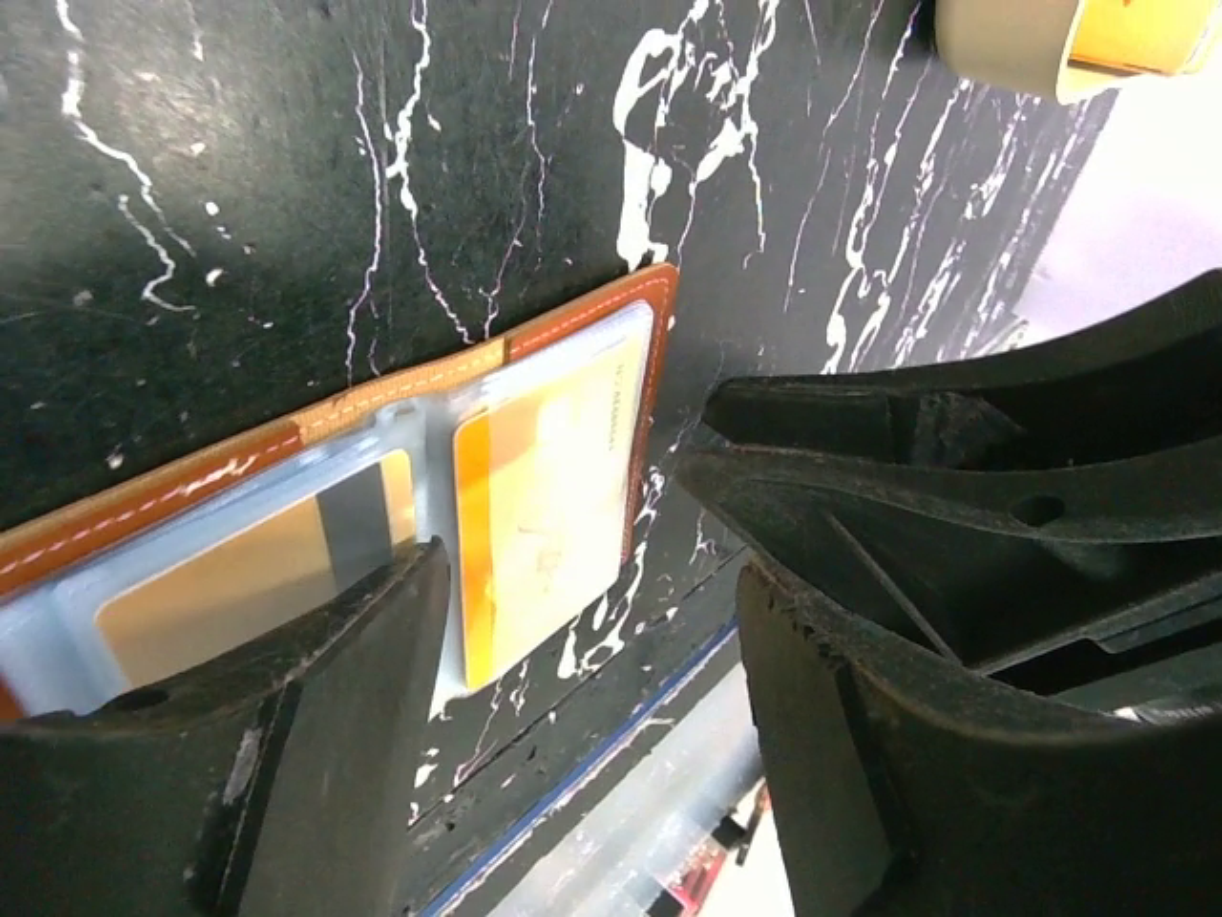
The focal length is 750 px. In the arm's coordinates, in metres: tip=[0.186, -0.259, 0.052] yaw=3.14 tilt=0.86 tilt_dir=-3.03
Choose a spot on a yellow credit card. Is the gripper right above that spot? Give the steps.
Yellow credit card: pixel (541, 459)
Going straight down, the gripper lands at: (503, 498)
Error right in the image ~ 0.012 m
Error up in the image ~ 0.002 m
Image right, in the arm's axes = (cos(yaw), sin(yaw)) = (cos(3.14), sin(3.14)) = (-1.000, 0.002)
Image up, in the arm's axes = (-sin(yaw), cos(yaw)) = (-0.002, -1.000)
Move = error right * image right + error up * image up = 0.012 * (-1.000, 0.002) + 0.002 * (-0.002, -1.000) = (-0.012, -0.002) m
Goal = tip + move = (0.186, -0.259) + (-0.012, -0.002) = (0.174, -0.261) m
Length of the move = sqrt((-0.012)**2 + (-0.002)**2) = 0.012 m
Lined up (within 0.02 m)? 0.012 < 0.02, so yes
